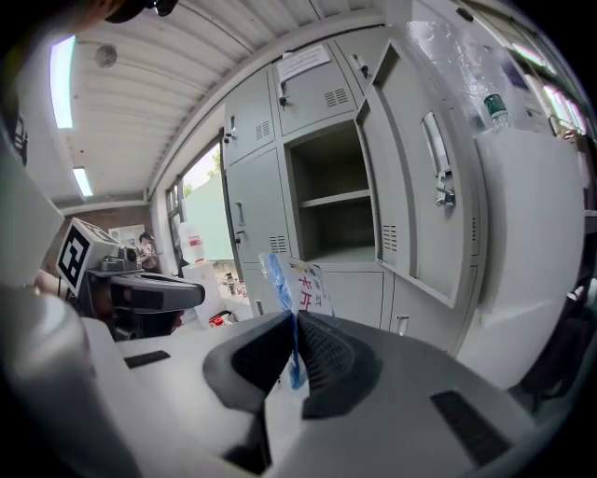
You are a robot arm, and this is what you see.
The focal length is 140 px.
[request] Find the depth of the packet at (297,286).
[reply] It's about 0.121 m away.
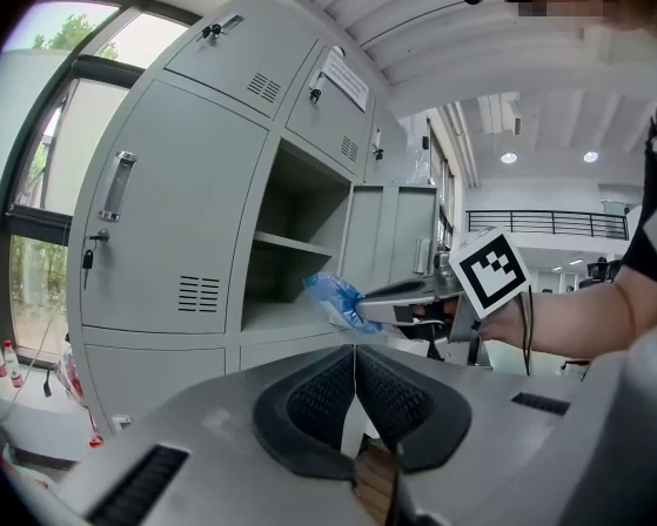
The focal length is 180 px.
[request] Find the depth of the packet at (336,301).
[reply] It's about 0.226 m away.
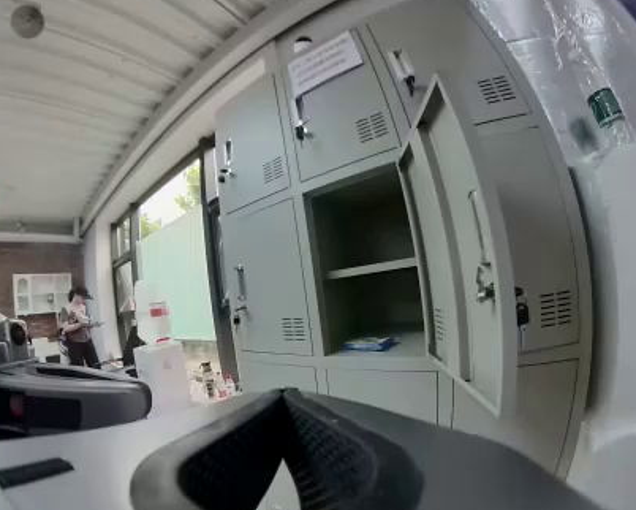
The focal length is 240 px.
[request] Find the depth of the packet at (371,344).
[reply] It's about 0.573 m away.
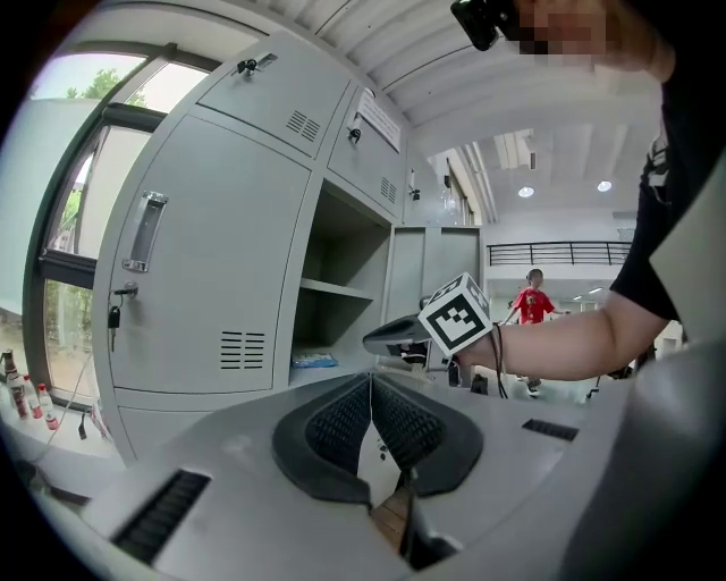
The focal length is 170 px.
[request] Find the depth of the flat packet at (313,361).
[reply] It's about 0.397 m away.
